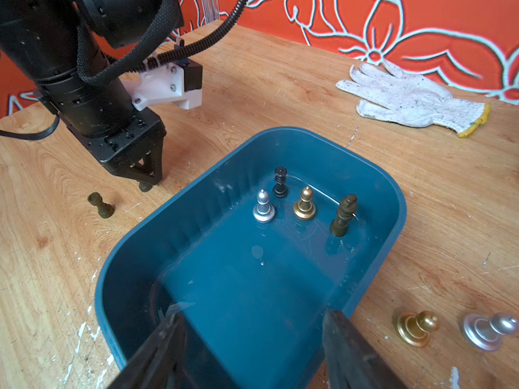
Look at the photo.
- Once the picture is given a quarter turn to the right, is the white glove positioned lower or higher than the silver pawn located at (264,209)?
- Lower
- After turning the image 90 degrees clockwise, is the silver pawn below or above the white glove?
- Above
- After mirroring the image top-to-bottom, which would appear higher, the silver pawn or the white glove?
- The silver pawn
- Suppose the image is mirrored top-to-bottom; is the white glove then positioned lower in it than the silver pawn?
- Yes
